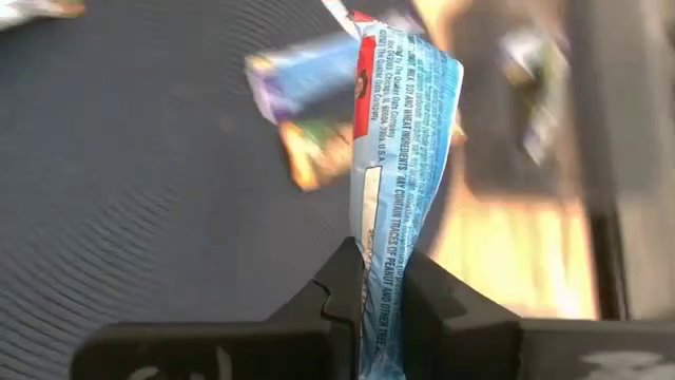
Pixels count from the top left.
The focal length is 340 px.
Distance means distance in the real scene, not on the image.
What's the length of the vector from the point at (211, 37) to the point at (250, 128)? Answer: ~6.4cm
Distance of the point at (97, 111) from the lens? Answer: ~19.6cm
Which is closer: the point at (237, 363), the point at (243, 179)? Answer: the point at (237, 363)
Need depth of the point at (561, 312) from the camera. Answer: ~34.2cm
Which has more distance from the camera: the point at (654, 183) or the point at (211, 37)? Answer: the point at (654, 183)
